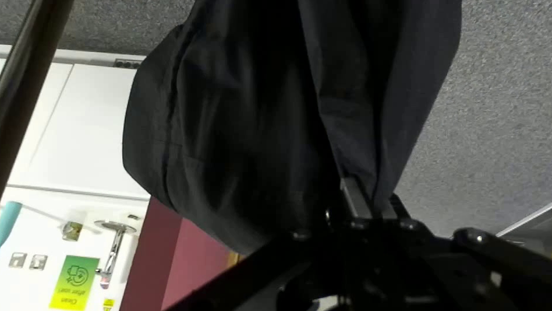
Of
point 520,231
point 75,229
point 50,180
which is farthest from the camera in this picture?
point 520,231

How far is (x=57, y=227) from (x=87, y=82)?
2.763 feet

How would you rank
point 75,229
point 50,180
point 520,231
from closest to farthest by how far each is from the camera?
point 50,180 → point 75,229 → point 520,231

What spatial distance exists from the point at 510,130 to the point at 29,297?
3.00 meters

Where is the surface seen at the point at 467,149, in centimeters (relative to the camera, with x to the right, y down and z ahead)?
(135.7, -4.1, 278.9)

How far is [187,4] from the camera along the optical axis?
1885 millimetres

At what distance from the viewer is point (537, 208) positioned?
3557 mm

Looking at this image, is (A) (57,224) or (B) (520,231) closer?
(A) (57,224)

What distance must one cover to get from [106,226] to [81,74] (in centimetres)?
83.0

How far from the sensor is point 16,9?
6.775ft

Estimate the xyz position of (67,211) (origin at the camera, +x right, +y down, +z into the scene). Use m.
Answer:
(-1.053, 0.282, 2.033)

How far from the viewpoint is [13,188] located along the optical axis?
6.149ft

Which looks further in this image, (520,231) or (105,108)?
(520,231)

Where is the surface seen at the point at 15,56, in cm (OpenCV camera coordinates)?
(-27.4, -10.4, 42.6)

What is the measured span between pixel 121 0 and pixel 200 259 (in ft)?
4.39

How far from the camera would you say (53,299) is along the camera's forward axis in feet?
7.18

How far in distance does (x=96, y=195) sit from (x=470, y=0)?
1855 millimetres

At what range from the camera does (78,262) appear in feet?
7.44

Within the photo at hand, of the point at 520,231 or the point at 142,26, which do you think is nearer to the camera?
the point at 142,26

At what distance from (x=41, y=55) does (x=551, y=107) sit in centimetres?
257.5

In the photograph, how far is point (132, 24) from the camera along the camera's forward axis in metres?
2.06

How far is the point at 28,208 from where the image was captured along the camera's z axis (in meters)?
2.06

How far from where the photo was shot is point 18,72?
419 mm
